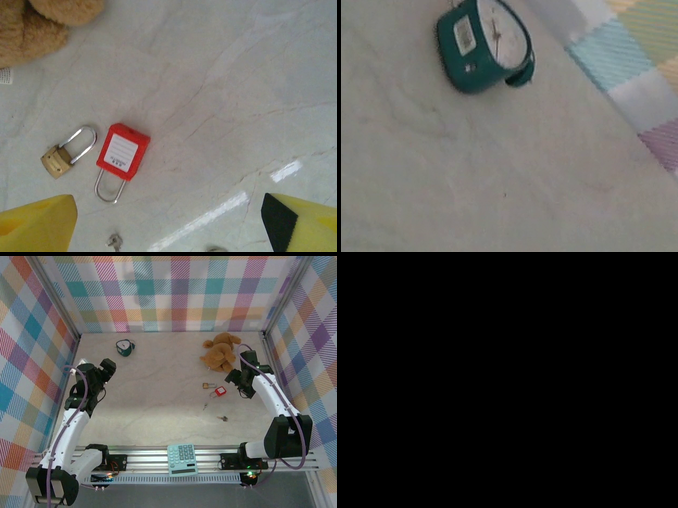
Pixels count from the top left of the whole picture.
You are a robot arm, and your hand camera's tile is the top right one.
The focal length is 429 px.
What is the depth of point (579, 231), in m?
0.467
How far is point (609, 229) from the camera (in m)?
0.504
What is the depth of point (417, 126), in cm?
37.0
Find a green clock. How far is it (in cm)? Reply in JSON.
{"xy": [483, 45], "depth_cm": 37.7}
